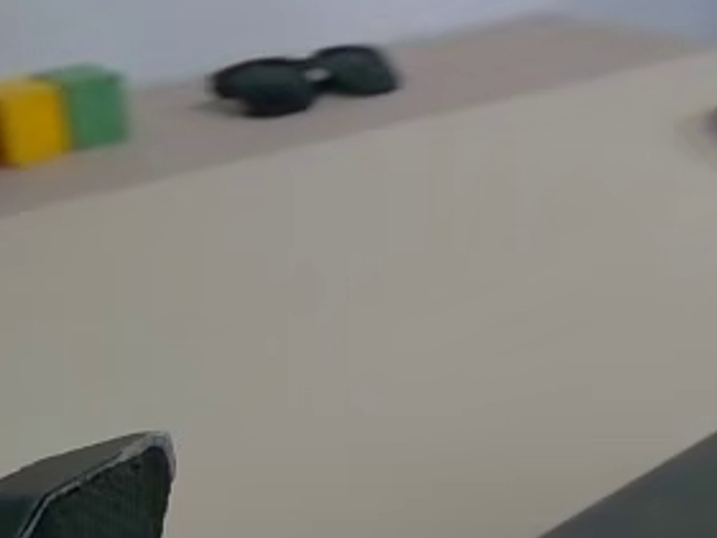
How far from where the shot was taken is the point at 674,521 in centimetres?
21.7

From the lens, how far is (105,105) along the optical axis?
0.659m

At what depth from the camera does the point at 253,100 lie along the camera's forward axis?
0.711 meters

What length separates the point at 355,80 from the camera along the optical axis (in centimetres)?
74.3
